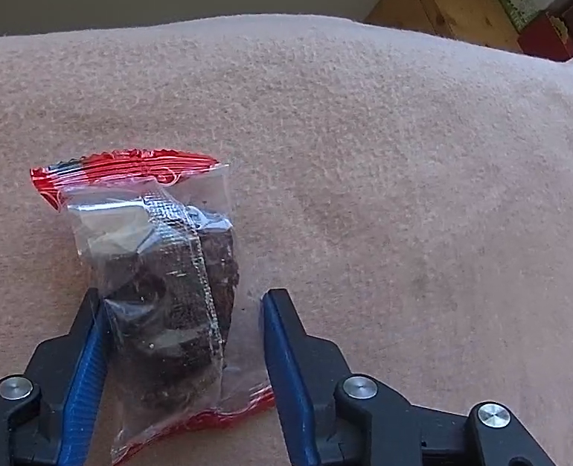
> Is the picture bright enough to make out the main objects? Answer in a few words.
Yes, it's bright enough.
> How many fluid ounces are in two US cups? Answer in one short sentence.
Two US cups are 16 US fluid ounces.
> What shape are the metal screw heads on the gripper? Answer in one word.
Round
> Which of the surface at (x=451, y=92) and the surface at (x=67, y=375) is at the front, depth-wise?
surface at (x=67, y=375)
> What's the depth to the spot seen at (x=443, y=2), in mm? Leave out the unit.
636
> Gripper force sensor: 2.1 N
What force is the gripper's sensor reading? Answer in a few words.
2.1 N
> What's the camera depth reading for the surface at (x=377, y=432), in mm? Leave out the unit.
72
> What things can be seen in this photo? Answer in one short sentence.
A clear plastic packet with red ends and something dark brown inside, a pale fabric-like surface, and the gripper's dark fingers.
